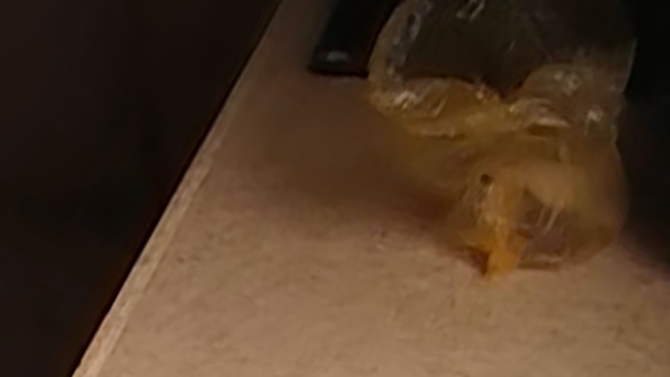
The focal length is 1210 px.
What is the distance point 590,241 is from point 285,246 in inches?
9.23

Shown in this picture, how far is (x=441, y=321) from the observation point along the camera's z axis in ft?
2.754

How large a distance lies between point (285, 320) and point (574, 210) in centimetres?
23.5

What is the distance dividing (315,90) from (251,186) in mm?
158

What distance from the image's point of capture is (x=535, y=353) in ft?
2.632

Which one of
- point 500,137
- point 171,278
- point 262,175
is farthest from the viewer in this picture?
point 262,175

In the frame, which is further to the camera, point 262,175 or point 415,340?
point 262,175

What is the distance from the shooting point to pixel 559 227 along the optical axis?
0.906 meters

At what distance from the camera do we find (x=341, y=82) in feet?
3.606

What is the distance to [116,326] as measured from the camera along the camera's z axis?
841 mm

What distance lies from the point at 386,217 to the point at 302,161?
0.100 m

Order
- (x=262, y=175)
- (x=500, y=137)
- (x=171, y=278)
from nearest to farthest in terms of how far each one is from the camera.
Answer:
(x=500, y=137), (x=171, y=278), (x=262, y=175)

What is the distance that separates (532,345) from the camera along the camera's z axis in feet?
2.661

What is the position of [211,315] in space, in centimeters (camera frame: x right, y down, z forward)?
(-8.6, 8.9, 84.7)

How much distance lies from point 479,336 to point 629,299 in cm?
11.4

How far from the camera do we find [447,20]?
0.921 meters

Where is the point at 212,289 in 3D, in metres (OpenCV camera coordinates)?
(-0.087, 0.073, 0.875)

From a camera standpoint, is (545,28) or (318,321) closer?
(318,321)

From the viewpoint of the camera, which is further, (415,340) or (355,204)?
(355,204)

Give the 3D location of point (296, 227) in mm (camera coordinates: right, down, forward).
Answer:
(-30, 30, 942)

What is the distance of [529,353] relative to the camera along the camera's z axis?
0.804 meters

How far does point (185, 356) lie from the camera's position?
2.658 feet

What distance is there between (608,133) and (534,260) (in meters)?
0.127
